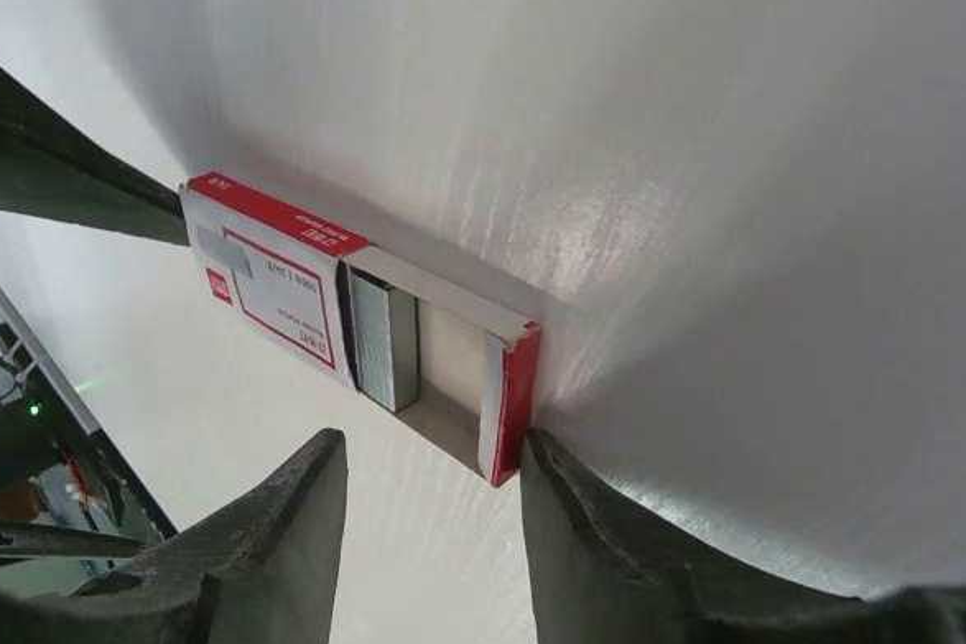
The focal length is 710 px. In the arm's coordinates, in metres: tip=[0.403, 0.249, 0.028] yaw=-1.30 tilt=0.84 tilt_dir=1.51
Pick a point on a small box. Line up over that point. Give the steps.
Small box: at (407, 340)
Where the gripper would land: (471, 416)
Gap right in the picture: about -0.017 m
Gap up in the picture: about 0.014 m
Picture right, in the arm's axes = (cos(yaw), sin(yaw)) = (cos(-1.30), sin(-1.30)) = (0.267, -0.964)
Picture up, in the arm's axes = (-sin(yaw), cos(yaw)) = (0.964, 0.267)
Move = gap right * picture right + gap up * picture up = -0.017 * (0.267, -0.964) + 0.014 * (0.964, 0.267) = (0.009, 0.020) m
Goal = tip + move = (0.403, 0.249) + (0.009, 0.020) = (0.412, 0.269) m
Length of the move = sqrt(0.009^2 + 0.020^2) = 0.022 m
Lined up already (within 0.02 m)? 0.022 >= 0.02, so no
